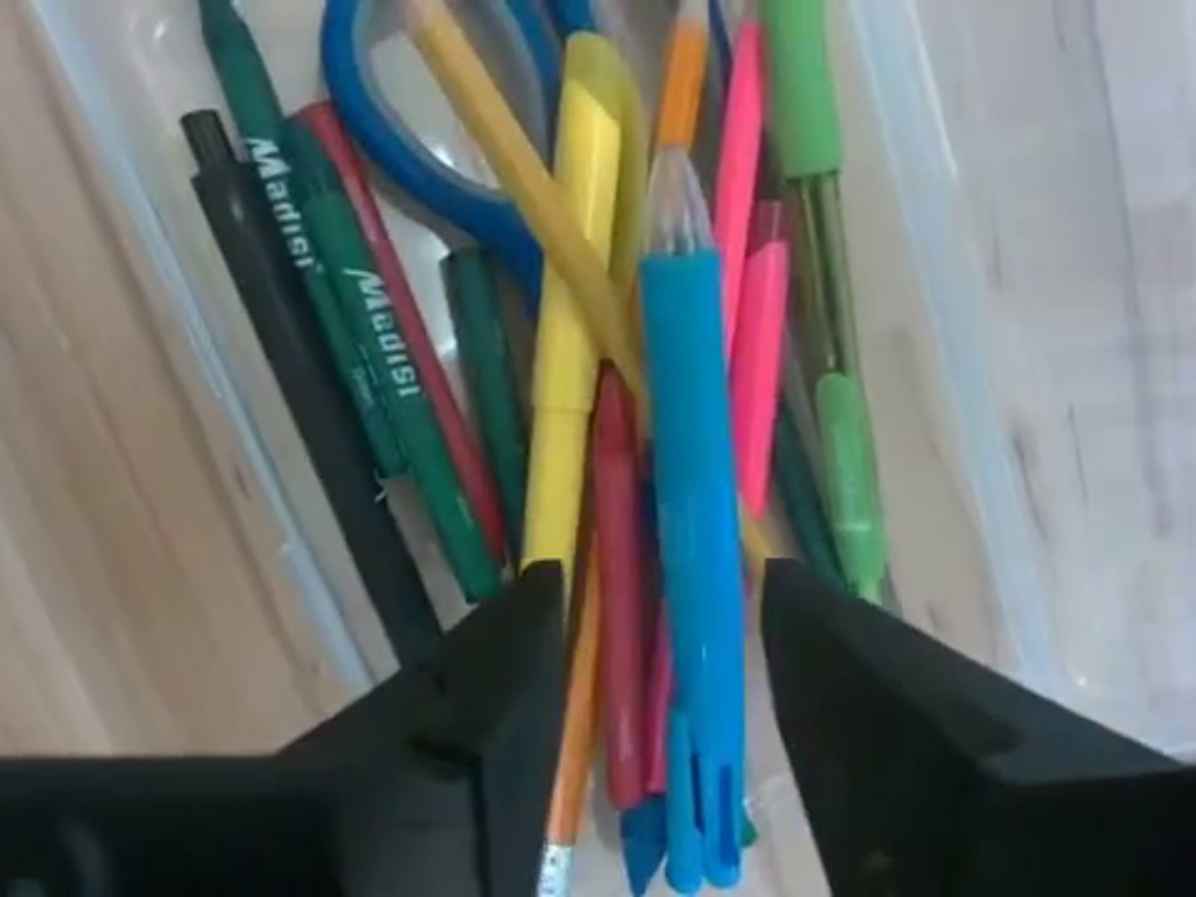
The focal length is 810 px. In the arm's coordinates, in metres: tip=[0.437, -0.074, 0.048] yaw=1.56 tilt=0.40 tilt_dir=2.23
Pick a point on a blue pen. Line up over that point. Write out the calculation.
Blue pen: pixel (696, 499)
Where the gripper would land: (572, 528)
Offset right in the picture ≈ 0.019 m
Offset up in the picture ≈ 0.007 m
Picture right, in the arm's axes = (cos(yaw), sin(yaw)) = (cos(1.56), sin(1.56)) = (0.011, 1.000)
Picture up, in the arm's axes = (-sin(yaw), cos(yaw)) = (-1.000, 0.011)
Move = offset right × picture right + offset up × picture up = 0.019 × (0.011, 1.000) + 0.007 × (-1.000, 0.011) = (-0.007, 0.019) m
Target = tip + move = (0.437, -0.074) + (-0.007, 0.019) = (0.430, -0.055) m
Distance to move = √((-0.007)² + 0.019²) = 0.02025 m
Lined up before moving (within 0.02 m)? 0.02025 ≥ 0.02, so no
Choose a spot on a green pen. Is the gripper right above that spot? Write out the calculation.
Green pen: pixel (811, 225)
Where the gripper would land: (572, 528)
Offset right in the picture ≈ 0.050 m
Offset up in the picture ≈ 0.058 m
Picture right, in the arm's axes = (cos(yaw), sin(yaw)) = (cos(1.56), sin(1.56)) = (0.011, 1.000)
Picture up, in the arm's axes = (-sin(yaw), cos(yaw)) = (-1.000, 0.011)
Move = offset right × picture right + offset up × picture up = 0.050 × (0.011, 1.000) + 0.058 × (-1.000, 0.011) = (-0.057, 0.051) m
Target = tip + move = (0.437, -0.074) + (-0.057, 0.051) = (0.380, -0.023) m
Distance to move = √((-0.057)² + 0.051²) = 0.076 m
Lined up (within 0.02 m)? 0.076 ≥ 0.02, so no
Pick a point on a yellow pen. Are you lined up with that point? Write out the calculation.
Yellow pen: pixel (564, 362)
Where the gripper would land: (572, 528)
Offset right in the picture ≈ -0.001 m
Offset up in the picture ≈ 0.030 m
Picture right, in the arm's axes = (cos(yaw), sin(yaw)) = (cos(1.56), sin(1.56)) = (0.011, 1.000)
Picture up, in the arm's axes = (-sin(yaw), cos(yaw)) = (-1.000, 0.011)
Move = offset right × picture right + offset up × picture up = -0.001 × (0.011, 1.000) + 0.030 × (-1.000, 0.011) = (-0.030, -0.001) m
Target = tip + move = (0.437, -0.074) + (-0.030, -0.001) = (0.407, -0.075) m
Distance to move = √((-0.030)² + (-0.001)²) = 0.030 m
Lined up (within 0.02 m)? 0.030 ≥ 0.02, so no
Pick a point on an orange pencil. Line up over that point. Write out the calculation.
Orange pencil: pixel (678, 90)
Where the gripper would land: (572, 528)
Offset right in the picture ≈ 0.020 m
Offset up in the picture ≈ 0.079 m
Picture right, in the arm's axes = (cos(yaw), sin(yaw)) = (cos(1.56), sin(1.56)) = (0.011, 1.000)
Picture up, in the arm's axes = (-sin(yaw), cos(yaw)) = (-1.000, 0.011)
Move = offset right × picture right + offset up × picture up = 0.020 × (0.011, 1.000) + 0.079 × (-1.000, 0.011) = (-0.079, 0.021) m
Target = tip + move = (0.437, -0.074) + (-0.079, 0.021) = (0.358, -0.053) m
Distance to move = √((-0.079)² + 0.021²) = 0.082 m
Lined up before moving (within 0.02 m)? 0.082 ≥ 0.02, so no
